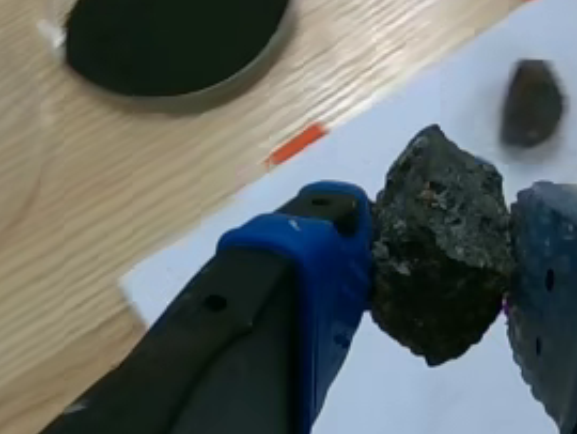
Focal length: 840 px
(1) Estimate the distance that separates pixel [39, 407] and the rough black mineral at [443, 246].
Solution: 15.6 cm.
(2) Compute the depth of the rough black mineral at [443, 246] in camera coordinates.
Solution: 12.8 cm.
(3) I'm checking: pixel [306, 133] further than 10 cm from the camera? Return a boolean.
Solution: True
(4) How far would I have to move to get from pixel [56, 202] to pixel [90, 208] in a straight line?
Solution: 1.1 cm.
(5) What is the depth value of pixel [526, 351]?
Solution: 13.5 cm.
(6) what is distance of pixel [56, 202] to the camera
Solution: 26.6 cm.
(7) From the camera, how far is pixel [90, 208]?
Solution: 26.4 cm.
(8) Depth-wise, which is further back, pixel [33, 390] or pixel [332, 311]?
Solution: Pixel [33, 390].
